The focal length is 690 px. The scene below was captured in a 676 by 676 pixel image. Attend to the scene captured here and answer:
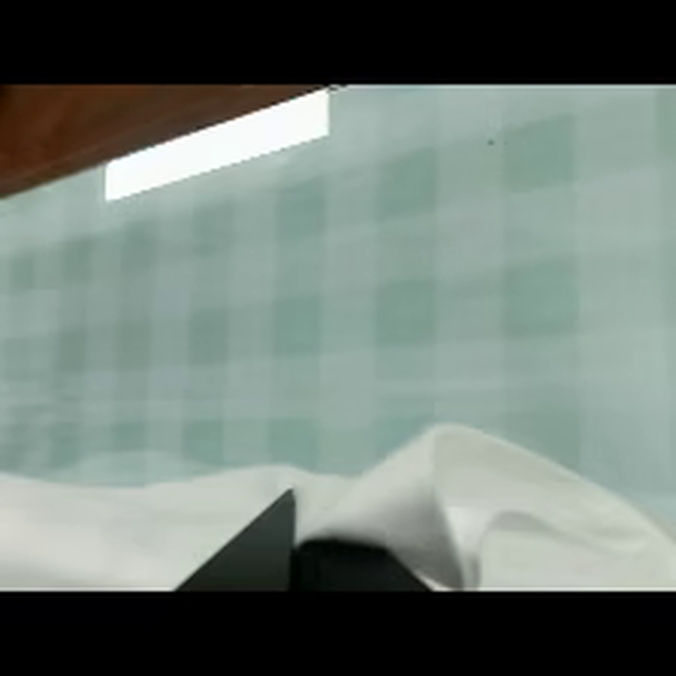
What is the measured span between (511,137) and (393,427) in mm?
180

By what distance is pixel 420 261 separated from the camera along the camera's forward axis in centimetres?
41.7

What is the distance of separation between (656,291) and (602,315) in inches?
1.05

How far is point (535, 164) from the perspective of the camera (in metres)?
0.387

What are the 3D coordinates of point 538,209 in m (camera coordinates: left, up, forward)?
(-0.135, 0.092, 0.382)

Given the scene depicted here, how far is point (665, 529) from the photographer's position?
0.325 m

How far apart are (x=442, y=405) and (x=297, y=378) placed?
10.3 centimetres

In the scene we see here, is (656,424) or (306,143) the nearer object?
(656,424)

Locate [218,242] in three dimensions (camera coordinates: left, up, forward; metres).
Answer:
(0.055, 0.098, 0.511)

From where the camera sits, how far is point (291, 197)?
47.9cm

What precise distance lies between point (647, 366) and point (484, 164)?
0.149 meters

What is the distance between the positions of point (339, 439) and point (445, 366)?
0.080 meters

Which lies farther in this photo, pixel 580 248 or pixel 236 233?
pixel 236 233

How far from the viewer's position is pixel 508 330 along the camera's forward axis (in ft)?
1.247

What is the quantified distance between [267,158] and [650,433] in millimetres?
311

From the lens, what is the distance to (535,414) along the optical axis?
365 mm

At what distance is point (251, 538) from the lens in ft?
0.510

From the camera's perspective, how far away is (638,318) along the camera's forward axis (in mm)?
344

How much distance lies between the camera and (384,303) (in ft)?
1.399

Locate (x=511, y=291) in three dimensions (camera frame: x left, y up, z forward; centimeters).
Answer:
(-12.1, 4.7, 38.3)
